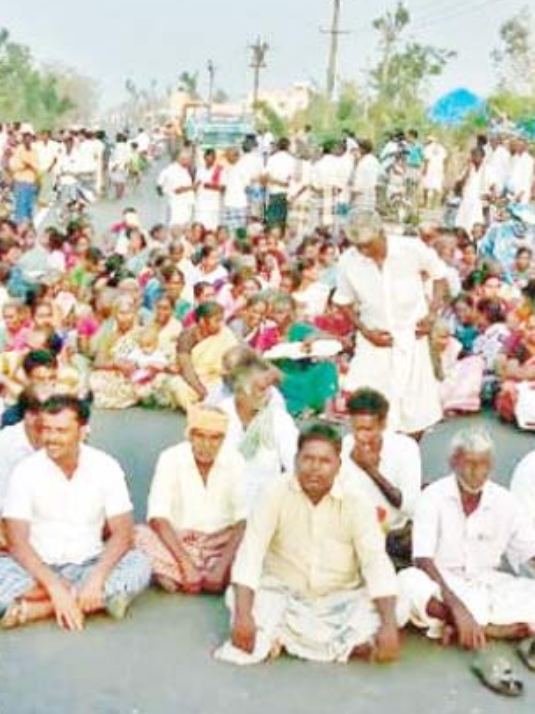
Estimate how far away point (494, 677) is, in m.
4.891
